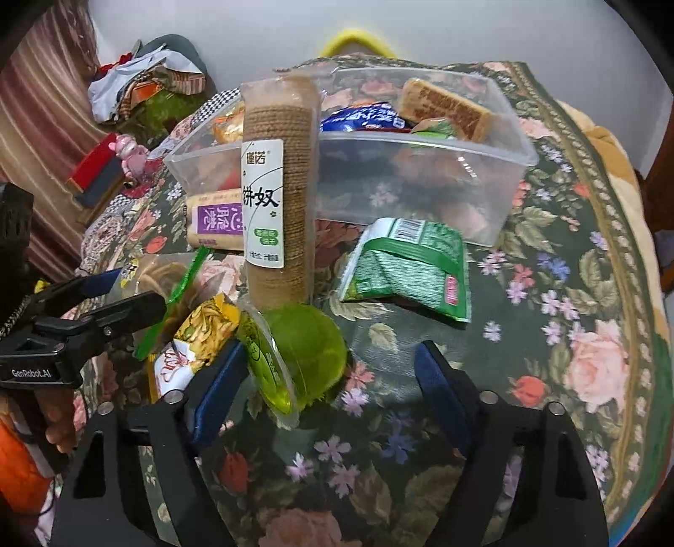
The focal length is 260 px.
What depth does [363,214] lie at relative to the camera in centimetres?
16.4

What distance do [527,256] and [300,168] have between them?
0.144 meters

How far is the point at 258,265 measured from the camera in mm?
124

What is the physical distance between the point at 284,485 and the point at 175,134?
3.951 ft

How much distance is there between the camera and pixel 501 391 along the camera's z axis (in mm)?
98

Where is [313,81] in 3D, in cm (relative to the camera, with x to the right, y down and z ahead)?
(-0.7, -8.6, 8.9)

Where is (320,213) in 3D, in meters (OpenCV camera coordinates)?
(-0.006, -0.045, 0.177)

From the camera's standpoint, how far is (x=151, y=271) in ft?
0.428

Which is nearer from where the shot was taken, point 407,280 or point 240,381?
point 240,381

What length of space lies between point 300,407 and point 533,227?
0.187m

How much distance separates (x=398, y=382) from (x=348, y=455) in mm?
42

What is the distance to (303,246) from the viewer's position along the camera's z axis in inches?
4.76

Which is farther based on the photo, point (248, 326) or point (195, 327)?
point (195, 327)

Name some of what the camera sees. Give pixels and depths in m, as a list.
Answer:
- green foil packet [409, 265]: 0.123 m
- green jelly cup [295, 358]: 0.094 m

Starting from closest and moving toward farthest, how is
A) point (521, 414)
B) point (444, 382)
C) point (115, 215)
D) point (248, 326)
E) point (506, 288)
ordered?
point (521, 414) < point (444, 382) < point (248, 326) < point (506, 288) < point (115, 215)

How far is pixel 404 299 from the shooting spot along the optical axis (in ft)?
0.443

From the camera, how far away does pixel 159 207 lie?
0.907 ft

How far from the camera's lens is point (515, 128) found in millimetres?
100
